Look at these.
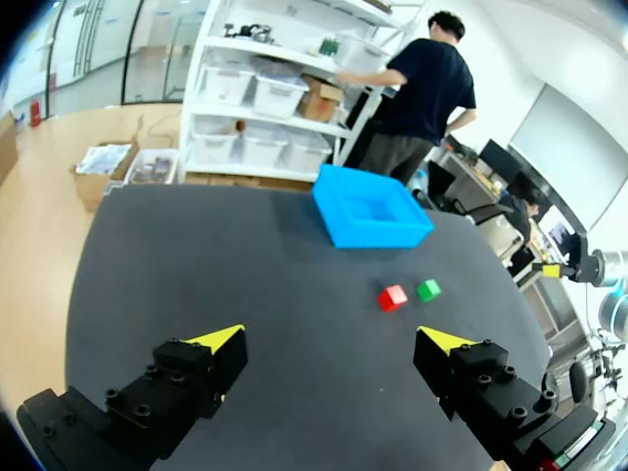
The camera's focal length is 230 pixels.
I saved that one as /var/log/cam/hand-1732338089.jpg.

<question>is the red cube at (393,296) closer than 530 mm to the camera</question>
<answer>yes</answer>
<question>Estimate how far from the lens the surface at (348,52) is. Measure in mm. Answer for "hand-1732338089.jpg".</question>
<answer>Around 1053 mm.</answer>
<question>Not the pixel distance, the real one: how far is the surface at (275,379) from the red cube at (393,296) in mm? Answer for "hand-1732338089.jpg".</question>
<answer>My estimate is 211 mm.</answer>
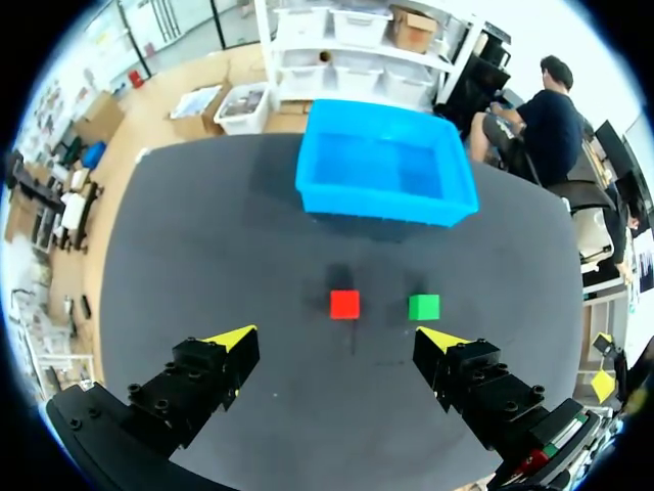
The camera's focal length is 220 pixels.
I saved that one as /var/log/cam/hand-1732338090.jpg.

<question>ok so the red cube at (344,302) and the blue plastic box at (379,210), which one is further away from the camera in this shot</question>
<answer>The blue plastic box lies farther out.</answer>
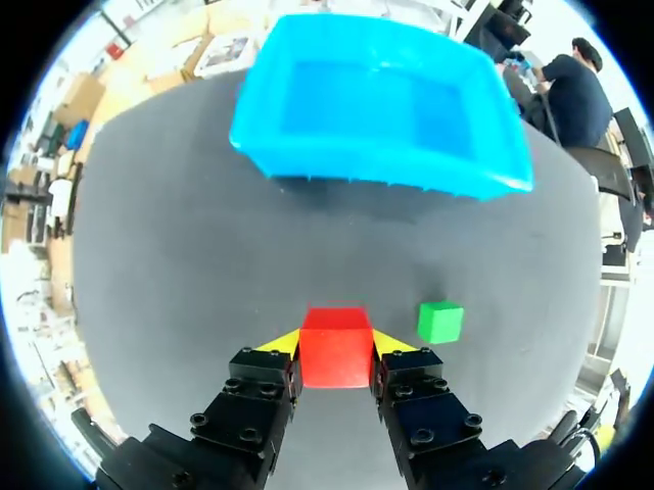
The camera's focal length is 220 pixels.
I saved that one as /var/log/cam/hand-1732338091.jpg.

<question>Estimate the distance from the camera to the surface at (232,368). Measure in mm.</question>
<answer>67 mm.</answer>
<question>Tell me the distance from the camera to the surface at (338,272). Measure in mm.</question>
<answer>Around 178 mm.</answer>
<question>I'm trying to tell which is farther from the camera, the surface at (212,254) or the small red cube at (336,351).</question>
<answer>The surface at (212,254), by depth.</answer>
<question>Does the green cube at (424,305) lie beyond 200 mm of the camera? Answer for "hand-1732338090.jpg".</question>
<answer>yes</answer>
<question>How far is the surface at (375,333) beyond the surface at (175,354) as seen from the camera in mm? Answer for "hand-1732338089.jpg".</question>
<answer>Roughly 246 mm.</answer>
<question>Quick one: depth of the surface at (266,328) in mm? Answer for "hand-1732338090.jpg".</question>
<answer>It's roughly 243 mm from the lens.</answer>
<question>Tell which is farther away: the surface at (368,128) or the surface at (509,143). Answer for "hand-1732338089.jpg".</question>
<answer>It would be the surface at (509,143).</answer>
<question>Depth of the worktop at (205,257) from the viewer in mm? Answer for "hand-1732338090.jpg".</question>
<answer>Roughly 258 mm from the viewpoint.</answer>
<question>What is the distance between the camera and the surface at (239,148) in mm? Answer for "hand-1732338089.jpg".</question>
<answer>Looks like 1454 mm.</answer>
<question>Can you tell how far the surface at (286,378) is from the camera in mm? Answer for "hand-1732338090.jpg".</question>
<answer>Roughly 229 mm.</answer>
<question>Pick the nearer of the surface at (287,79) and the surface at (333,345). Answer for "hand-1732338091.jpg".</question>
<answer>That's the surface at (333,345).</answer>
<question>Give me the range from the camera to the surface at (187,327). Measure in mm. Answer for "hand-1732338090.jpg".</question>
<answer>That's 230 mm.</answer>
